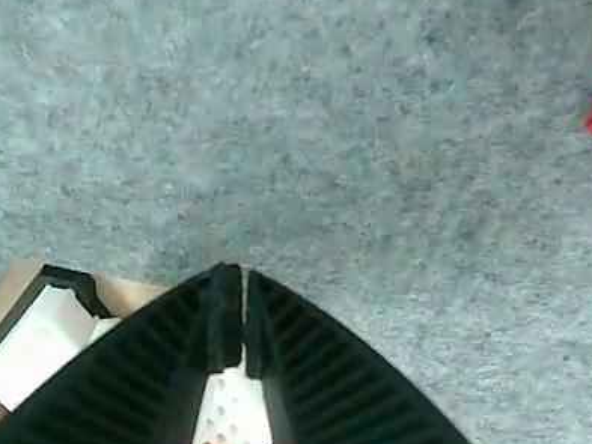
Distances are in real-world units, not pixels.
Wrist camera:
Query: Quick check: how far is the spot at column 210, row 12 from the spot at column 375, row 72?
Result: 4.4 cm
Query: Estimate how far from the lens the spot at column 192, row 42 is.
Result: 16.9 cm
Query: distance camera the spot at column 428, row 80
Result: 16.7 cm
Query: What distance separates the spot at column 544, row 20 from the camera?
Result: 15.3 cm
Query: Hey, which is nearer the camera, the spot at column 210, row 12 or the spot at column 253, row 155?
Result: the spot at column 210, row 12
Query: Could you estimate how far the spot at column 378, row 53 is from the camera?
Result: 16.4 cm
Query: I want to know how far the spot at column 428, row 80 is from the spot at column 378, row 53.
Result: 1.4 cm
